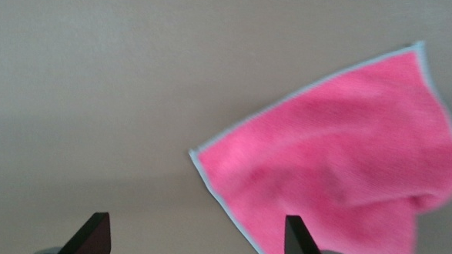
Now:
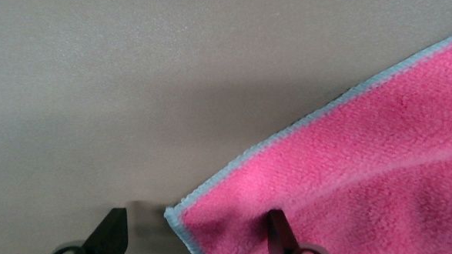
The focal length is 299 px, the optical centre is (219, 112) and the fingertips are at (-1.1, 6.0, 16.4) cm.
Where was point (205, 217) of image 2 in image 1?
[211, 157]
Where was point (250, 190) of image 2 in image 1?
[236, 144]
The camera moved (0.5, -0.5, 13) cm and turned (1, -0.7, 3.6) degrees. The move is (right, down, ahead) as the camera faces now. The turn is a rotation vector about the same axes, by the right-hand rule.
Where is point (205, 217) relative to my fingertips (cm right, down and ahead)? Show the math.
In image 1: (211, 157)
Lens distortion: small
Without the rotation = (211, 157) rotated by (-1, 0.7, -3.6) degrees = (218, 163)
Disparity in y = 163 - 217 = -54 px
Pixels from centre = 163 - 112 = 51 px
Depth = (focal length * move down - pixels from centre * move ahead) / disparity = (299 * (-0.5) - 51 * 13) / (-54) = (-149.5 - 663) / (-54) = -812.5 / (-54) = 15.0 cm
Right of the camera = (x - centre x) * depth / focal length = (205 - 219) * 15.0 / 299 = -0.7 cm
Down from the camera = (y - centre y) * depth / focal length = (217 - 112) * 15.0 / 299 = 5.3 cm
Offset = (right, down, depth) - fingertips = (-0.7, 5.3, 15.0) - (-1.1, 6.0, 16.4) = (0.4, -0.7, -1.4) cm
Between the fingers? yes
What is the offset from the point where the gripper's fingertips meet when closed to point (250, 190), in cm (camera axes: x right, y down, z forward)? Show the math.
In image 1: (236, 144)
Lens distortion: small
Without the rotation = (236, 144) rotated by (-1, 0.7, -3.6) degrees = (242, 148)
Disparity in y = 148 - 190 = -42 px
Pixels from centre = 148 - 112 = 36 px
Depth = (focal length * move down - pixels from centre * move ahead) / disparity = (299 * (-0.5) - 36 * 13) / (-42) = (-149.5 - 468) / (-42) = -617.5 / (-42) = 14.7 cm
Right of the camera = (x - centre x) * depth / focal length = (250 - 219) * 14.7 / 299 = 1.5 cm
Down from the camera = (y - centre y) * depth / focal length = (190 - 112) * 14.7 / 299 = 3.8 cm
Offset = (right, down, depth) - fingertips = (1.5, 3.8, 14.7) - (-1.1, 6.0, 16.4) = (2.6, -2.2, -1.7) cm
Between the fingers? no
